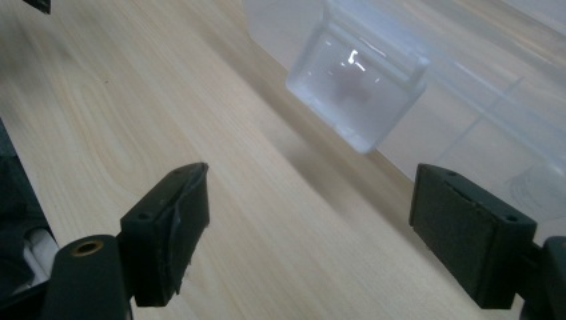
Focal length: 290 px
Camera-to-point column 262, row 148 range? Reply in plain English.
Maybe 22 cm.
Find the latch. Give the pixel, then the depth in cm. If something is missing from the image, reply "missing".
column 358, row 86, 16 cm
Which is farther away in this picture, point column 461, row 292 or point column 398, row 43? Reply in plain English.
I'd go with point column 461, row 292.
